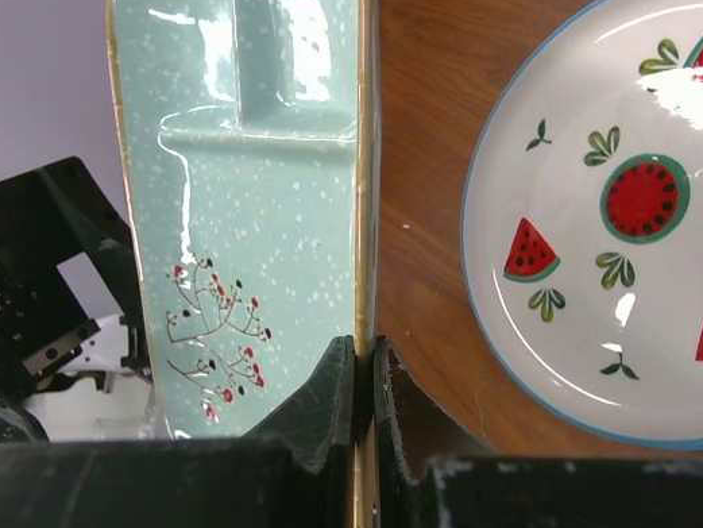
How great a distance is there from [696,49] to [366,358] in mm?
206

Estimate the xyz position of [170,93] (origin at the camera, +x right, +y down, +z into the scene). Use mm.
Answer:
(-65, -61, 196)

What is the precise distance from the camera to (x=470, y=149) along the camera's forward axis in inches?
15.12

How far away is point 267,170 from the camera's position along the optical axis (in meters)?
0.181

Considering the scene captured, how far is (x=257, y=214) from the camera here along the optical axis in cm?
19.1

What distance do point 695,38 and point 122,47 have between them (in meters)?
0.229

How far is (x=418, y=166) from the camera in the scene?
17.04 inches

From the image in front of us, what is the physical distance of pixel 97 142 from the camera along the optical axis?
775 mm

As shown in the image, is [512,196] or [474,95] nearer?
[512,196]

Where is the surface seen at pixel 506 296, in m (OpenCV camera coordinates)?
(0.087, 0.018, 0.294)

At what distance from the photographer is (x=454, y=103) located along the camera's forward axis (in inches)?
15.75

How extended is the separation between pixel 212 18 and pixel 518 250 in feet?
0.641

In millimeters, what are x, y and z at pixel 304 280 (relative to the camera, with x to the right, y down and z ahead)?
(-16, 6, 182)

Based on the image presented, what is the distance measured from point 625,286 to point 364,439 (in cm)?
18.6

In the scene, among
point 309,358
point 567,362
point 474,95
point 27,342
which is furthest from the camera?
point 474,95

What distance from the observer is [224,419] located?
22.5cm

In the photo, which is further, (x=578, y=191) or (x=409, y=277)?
(x=409, y=277)

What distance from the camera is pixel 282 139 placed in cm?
17.0

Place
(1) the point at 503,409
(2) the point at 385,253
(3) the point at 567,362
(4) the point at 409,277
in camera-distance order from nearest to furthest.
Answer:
(3) the point at 567,362 < (1) the point at 503,409 < (4) the point at 409,277 < (2) the point at 385,253

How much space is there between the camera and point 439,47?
1.370ft

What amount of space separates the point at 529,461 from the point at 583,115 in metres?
0.270

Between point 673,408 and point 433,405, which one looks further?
point 673,408

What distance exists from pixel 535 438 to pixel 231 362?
0.211 meters
